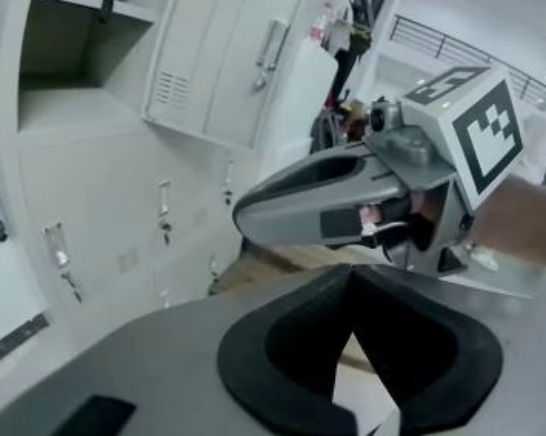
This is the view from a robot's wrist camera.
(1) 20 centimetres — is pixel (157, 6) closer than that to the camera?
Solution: No
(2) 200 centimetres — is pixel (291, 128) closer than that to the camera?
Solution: Yes
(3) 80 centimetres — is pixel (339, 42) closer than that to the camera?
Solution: No
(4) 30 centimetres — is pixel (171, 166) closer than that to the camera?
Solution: No
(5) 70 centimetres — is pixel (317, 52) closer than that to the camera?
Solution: No
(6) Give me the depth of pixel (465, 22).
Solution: Approximately 2.878 metres
